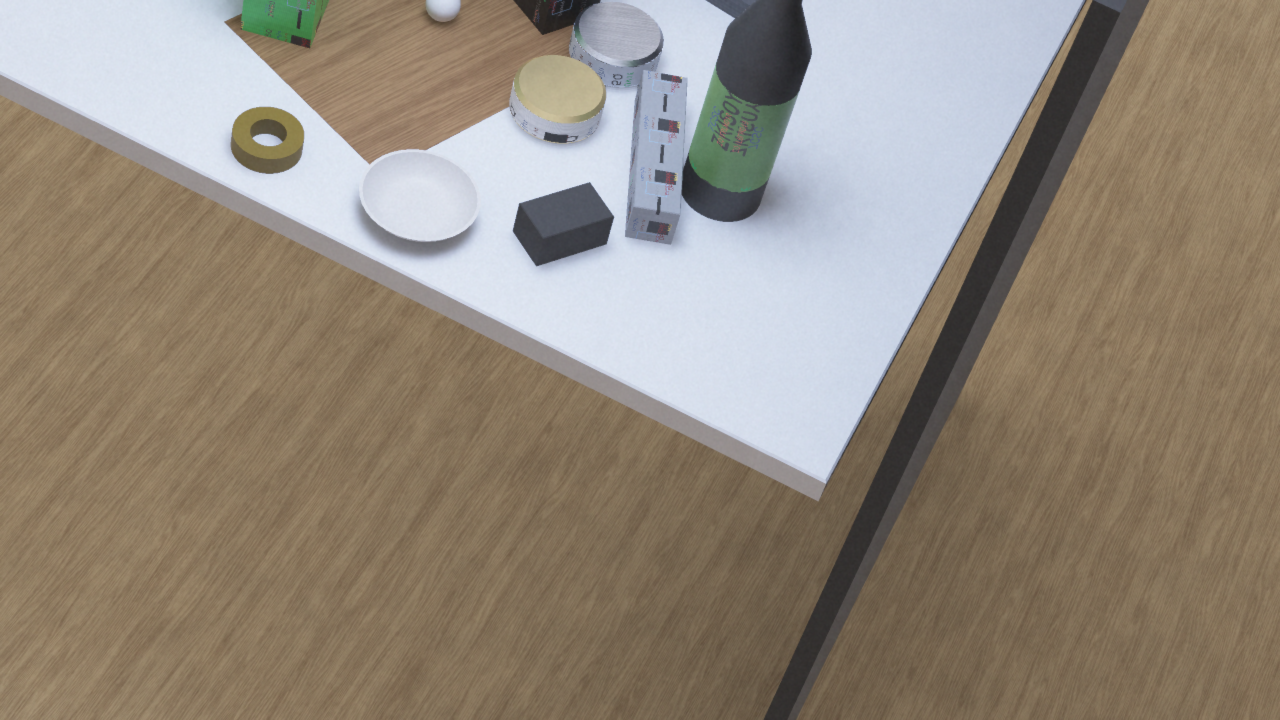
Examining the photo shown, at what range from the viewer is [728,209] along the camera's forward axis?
2.241 metres

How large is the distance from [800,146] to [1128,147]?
5.136ft

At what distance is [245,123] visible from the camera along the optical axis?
86.13 inches

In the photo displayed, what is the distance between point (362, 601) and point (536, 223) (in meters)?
0.978

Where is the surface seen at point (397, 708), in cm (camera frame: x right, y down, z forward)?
(-28.2, 40.6, 293.0)

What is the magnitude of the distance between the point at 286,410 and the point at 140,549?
0.279 m

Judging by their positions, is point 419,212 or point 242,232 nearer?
point 419,212

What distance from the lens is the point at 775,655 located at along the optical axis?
3.081 meters

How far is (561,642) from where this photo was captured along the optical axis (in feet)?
9.946

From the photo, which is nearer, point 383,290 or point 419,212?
point 419,212

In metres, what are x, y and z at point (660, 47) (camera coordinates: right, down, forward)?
(0.019, -0.289, 2.330)

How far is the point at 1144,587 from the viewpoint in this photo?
326.1cm

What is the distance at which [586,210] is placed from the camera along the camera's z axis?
2177 millimetres

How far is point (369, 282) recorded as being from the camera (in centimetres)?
332.3

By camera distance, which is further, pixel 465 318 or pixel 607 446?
pixel 607 446

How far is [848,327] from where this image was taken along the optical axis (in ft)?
7.230

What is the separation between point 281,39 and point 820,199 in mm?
511
